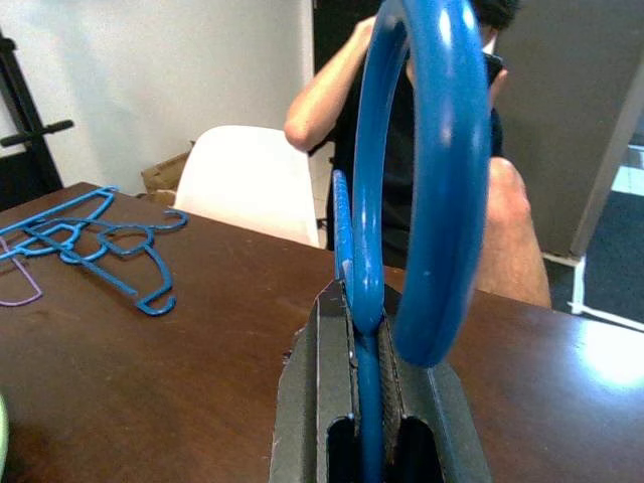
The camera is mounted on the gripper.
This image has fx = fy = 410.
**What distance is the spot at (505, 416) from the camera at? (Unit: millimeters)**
Its depth is about 344 mm.

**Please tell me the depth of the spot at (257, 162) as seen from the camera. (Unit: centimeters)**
It's 78.8 cm away.

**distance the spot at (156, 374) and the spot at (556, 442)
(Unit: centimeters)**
Around 35.1 cm, point to point.

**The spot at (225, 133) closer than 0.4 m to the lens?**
no

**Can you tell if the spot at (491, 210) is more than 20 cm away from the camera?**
yes

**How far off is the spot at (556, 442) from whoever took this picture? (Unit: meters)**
Approximately 0.323 m.

